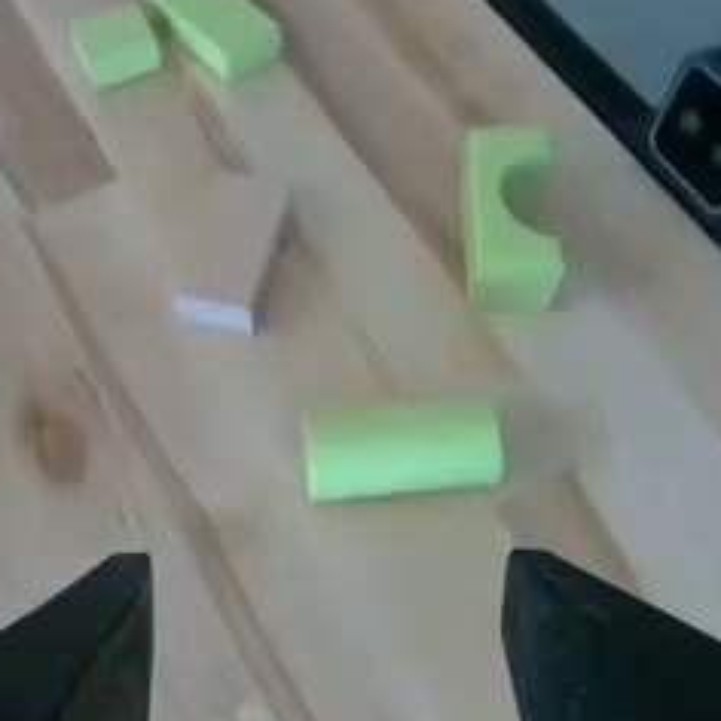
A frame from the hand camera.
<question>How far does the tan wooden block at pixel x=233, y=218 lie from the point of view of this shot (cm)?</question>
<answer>37.0cm</answer>
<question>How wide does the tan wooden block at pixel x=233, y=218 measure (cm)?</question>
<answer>3.4cm</answer>
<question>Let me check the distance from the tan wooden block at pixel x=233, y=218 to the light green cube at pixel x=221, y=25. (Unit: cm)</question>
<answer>10.4cm</answer>
